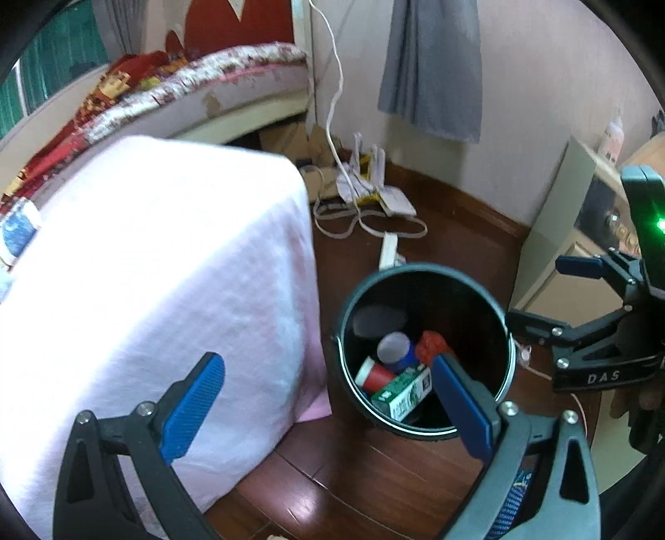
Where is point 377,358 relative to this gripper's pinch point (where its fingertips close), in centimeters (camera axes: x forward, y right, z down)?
(34.1, 10.2, 11.1)

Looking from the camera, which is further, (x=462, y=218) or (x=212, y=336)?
(x=462, y=218)

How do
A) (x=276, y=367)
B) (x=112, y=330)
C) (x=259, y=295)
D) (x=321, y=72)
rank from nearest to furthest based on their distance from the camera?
1. (x=112, y=330)
2. (x=259, y=295)
3. (x=276, y=367)
4. (x=321, y=72)

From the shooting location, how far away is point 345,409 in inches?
17.83

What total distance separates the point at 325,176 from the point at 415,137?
0.352 m

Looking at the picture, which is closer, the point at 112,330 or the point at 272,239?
the point at 112,330

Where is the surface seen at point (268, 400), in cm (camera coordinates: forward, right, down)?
(27.2, -6.6, 13.8)

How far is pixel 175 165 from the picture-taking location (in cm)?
18.0

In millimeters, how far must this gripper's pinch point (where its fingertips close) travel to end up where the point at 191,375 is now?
69

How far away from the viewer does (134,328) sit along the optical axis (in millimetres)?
102

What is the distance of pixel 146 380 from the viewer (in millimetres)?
115

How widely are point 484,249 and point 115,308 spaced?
0.869 metres

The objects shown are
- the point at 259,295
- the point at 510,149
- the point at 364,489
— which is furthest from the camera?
the point at 510,149

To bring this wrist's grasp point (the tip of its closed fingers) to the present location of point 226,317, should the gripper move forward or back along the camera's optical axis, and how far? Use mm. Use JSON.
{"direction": "forward", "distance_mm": 24}

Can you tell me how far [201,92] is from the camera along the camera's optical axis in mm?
492

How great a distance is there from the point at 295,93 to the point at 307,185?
0.394 metres

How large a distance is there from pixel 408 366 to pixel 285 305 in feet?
1.049

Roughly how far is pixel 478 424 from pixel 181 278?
144mm

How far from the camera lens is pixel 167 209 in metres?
0.136

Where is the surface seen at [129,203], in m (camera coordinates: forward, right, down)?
(0.153, -0.158, -0.064)

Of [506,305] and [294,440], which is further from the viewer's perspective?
[506,305]

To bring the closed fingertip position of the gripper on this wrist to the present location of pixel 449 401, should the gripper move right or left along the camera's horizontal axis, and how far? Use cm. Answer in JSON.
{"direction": "right", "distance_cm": 5.0}

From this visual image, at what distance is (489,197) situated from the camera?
0.701 meters

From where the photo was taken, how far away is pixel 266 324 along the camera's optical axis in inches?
7.68

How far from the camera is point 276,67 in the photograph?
2.023 ft

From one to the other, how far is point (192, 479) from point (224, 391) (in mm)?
161

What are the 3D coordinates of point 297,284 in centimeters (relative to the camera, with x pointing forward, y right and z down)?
(20.7, -2.2, 0.1)
